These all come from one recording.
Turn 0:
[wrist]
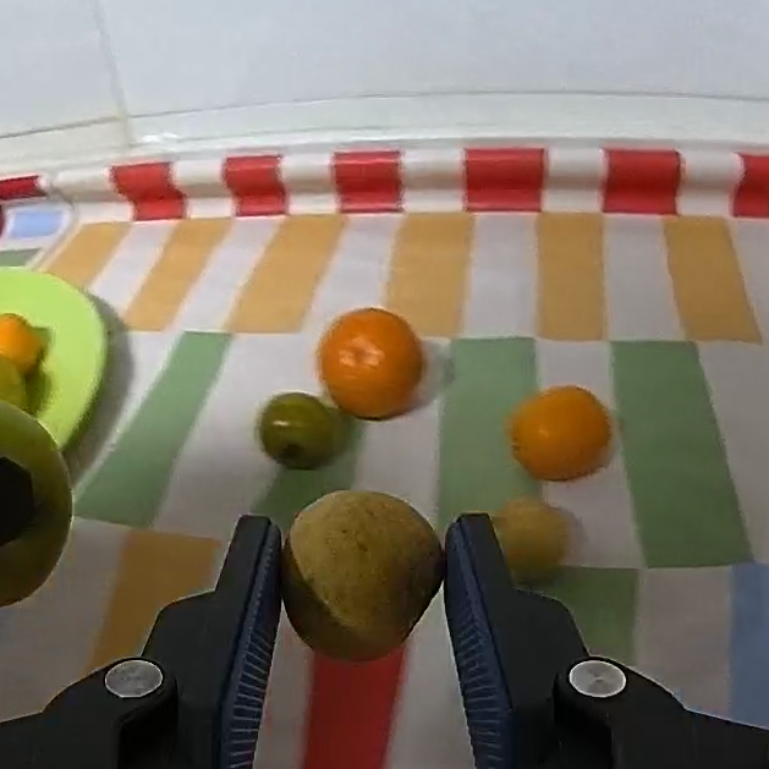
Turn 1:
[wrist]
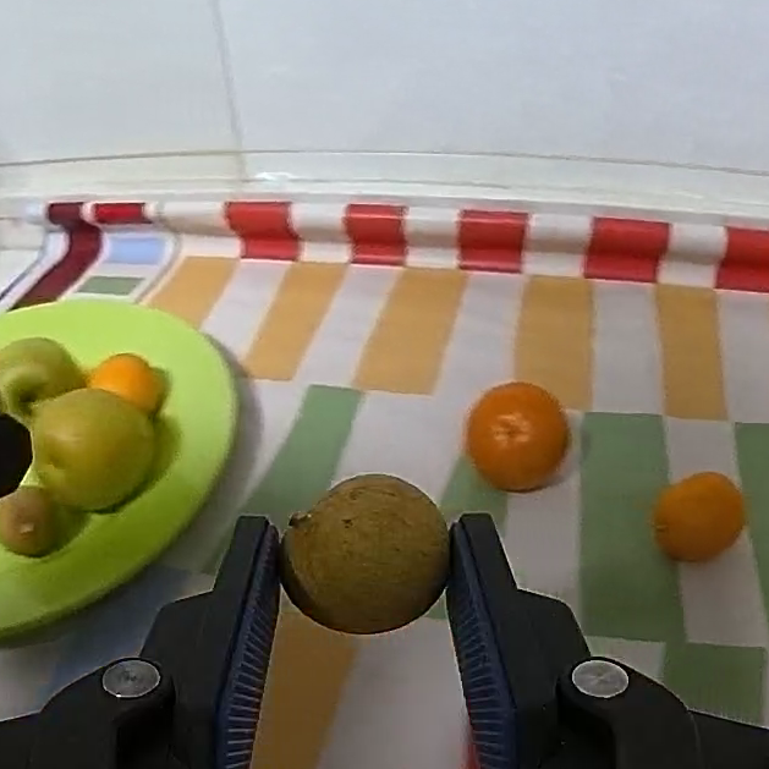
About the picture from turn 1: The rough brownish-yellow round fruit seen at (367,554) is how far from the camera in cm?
10.9 cm

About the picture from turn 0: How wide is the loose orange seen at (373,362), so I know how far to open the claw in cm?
4.2 cm

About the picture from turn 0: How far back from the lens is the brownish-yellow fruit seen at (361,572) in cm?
10.9 cm

